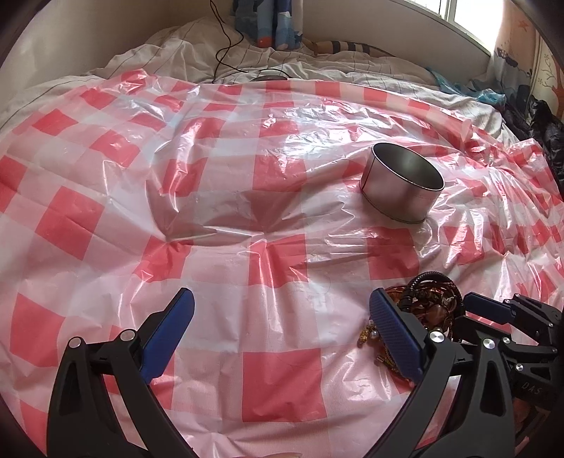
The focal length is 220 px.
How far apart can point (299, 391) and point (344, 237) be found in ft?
0.46

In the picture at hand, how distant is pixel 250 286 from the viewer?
0.17 meters

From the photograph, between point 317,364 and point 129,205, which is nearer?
point 317,364

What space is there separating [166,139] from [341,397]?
0.35 metres

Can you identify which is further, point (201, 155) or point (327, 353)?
point (201, 155)

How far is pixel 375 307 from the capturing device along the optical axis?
0.10 meters

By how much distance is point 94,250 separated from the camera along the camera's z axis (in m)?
0.14

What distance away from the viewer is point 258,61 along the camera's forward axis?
1.813ft

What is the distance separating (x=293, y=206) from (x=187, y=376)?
0.19 m

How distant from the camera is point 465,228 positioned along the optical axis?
0.21m

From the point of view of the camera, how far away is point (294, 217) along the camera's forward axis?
221 millimetres

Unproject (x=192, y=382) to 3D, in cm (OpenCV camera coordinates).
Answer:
(-6.6, 11.4, 12.3)

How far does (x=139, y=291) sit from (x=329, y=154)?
0.26m

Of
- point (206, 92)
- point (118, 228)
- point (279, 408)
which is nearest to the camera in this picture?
point (279, 408)

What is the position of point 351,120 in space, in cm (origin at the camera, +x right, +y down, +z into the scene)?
(12.7, -19.7, 34.2)

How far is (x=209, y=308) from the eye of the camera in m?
0.16

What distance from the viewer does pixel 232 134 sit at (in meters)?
0.28

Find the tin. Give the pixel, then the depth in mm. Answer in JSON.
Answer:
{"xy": [402, 187], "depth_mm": 192}

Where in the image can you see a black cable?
(225,50)
